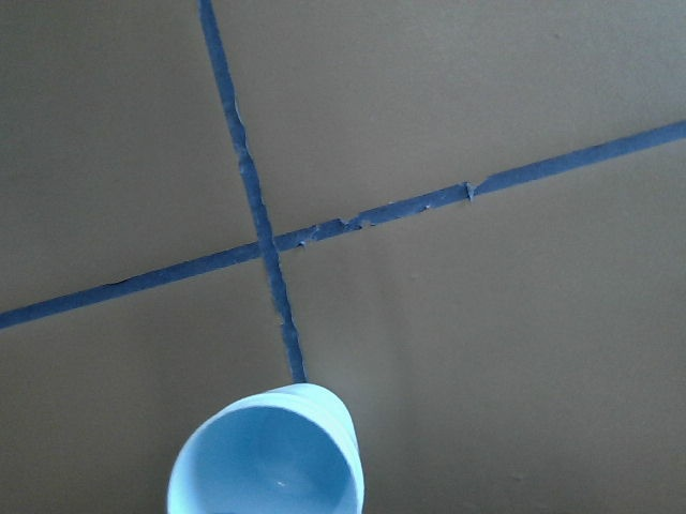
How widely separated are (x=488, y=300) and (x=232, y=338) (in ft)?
0.508

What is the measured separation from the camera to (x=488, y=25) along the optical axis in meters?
0.302

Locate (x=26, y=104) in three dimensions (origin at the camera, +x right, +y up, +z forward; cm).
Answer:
(-20.9, 9.9, 32.4)

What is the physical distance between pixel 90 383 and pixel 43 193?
0.413 ft

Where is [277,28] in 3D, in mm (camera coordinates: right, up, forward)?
(-42, 144, 313)

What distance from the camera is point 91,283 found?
31.2 centimetres

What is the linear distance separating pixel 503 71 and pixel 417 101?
54 mm

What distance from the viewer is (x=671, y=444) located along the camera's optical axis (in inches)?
10.85

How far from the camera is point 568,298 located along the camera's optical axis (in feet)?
0.938

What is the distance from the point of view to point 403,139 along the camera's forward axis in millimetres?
301

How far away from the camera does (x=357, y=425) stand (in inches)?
11.47

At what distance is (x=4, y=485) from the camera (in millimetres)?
307

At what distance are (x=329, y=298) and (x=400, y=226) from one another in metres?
0.061

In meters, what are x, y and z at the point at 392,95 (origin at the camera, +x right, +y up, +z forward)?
(0.030, 0.098, 0.303)

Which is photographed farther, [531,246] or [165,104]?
[165,104]

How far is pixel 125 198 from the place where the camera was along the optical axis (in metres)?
0.314

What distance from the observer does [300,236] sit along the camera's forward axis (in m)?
0.302

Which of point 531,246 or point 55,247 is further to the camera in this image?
point 55,247

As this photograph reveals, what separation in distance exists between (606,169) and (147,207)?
0.278m

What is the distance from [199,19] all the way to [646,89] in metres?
0.277

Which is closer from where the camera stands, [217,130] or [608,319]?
[608,319]
